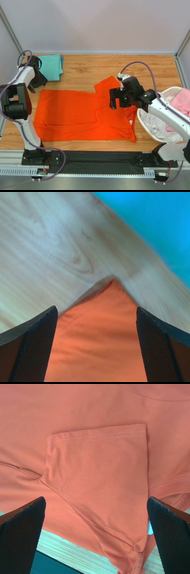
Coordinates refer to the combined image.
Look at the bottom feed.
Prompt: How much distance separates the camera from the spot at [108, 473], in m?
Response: 0.274 m.

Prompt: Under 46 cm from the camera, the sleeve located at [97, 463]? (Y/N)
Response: Y.

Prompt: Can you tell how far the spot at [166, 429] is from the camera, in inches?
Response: 9.4 in.

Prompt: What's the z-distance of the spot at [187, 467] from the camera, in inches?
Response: 9.5 in.

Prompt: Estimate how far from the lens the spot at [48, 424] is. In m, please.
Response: 0.281 m.

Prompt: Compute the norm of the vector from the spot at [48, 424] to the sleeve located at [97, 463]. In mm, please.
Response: 103 mm.

